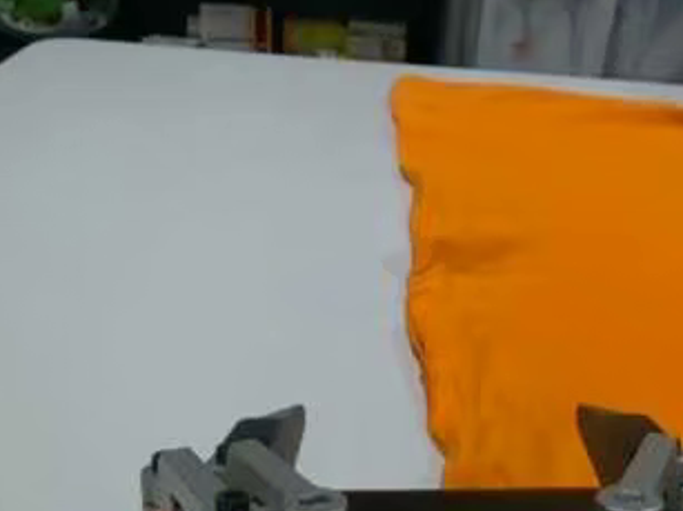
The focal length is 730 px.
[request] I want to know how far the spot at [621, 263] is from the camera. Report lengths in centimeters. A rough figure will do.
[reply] 37
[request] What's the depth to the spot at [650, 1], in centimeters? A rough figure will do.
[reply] 161
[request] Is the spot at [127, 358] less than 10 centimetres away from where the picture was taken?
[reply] no
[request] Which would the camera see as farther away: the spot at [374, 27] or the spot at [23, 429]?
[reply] spot at [374, 27]
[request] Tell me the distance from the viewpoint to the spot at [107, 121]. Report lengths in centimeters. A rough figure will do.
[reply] 52
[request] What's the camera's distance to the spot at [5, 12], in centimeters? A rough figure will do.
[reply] 173
